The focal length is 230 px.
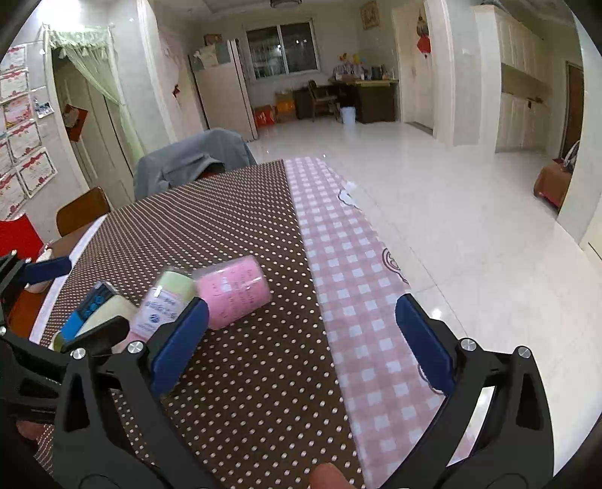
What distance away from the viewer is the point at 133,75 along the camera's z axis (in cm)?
134.8

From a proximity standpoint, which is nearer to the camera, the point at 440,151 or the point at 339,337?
the point at 339,337

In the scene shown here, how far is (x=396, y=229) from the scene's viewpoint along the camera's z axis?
1376 millimetres

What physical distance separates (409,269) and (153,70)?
256.9cm

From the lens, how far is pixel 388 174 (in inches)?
76.19

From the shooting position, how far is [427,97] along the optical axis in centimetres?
266.2

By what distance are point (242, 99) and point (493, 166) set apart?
11.630 feet

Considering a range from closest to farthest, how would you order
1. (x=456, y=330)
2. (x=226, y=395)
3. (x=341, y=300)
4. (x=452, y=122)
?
(x=226, y=395) < (x=341, y=300) < (x=456, y=330) < (x=452, y=122)

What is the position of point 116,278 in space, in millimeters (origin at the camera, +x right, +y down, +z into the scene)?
(-338, 83, 320)

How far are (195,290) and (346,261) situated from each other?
178mm

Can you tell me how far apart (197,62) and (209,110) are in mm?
848

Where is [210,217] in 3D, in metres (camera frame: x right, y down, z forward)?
(-0.173, -0.028, 0.415)

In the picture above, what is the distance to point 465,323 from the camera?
0.812m

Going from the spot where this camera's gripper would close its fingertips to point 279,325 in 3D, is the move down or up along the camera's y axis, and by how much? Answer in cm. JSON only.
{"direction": "down", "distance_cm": 5.9}

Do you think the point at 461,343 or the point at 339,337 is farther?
the point at 339,337

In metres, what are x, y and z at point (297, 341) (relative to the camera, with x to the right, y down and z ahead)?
(-0.004, 0.105, 0.208)

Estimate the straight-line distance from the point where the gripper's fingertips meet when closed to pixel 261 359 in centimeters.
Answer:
11.7

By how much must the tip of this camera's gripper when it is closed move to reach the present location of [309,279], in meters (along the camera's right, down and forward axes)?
(0.007, 0.017, 0.135)

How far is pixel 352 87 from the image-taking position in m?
3.243

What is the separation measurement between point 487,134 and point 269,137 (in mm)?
3253

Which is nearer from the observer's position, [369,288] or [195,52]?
[369,288]

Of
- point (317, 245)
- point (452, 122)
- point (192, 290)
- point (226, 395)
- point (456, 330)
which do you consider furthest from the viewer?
point (452, 122)

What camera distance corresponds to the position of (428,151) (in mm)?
2262

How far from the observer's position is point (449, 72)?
1.781 metres

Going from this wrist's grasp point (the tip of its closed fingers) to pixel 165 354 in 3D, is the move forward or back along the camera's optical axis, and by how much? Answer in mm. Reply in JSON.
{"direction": "back", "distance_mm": 64}

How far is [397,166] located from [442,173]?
1.497 ft

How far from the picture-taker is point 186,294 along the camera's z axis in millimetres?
209
